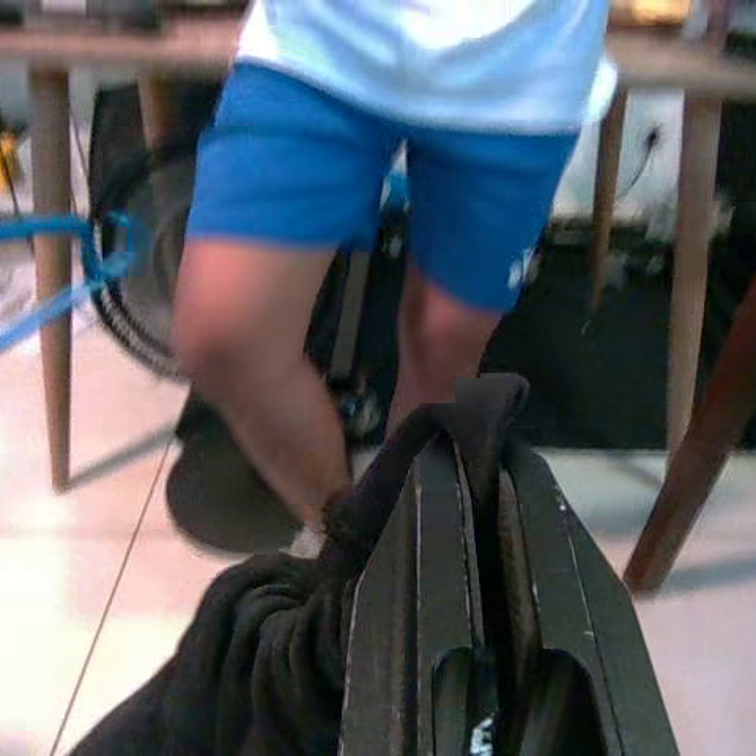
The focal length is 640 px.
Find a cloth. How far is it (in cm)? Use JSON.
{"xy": [295, 161], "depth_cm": 54.6}
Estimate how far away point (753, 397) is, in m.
0.696
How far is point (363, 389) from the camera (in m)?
1.159
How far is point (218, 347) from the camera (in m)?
0.566
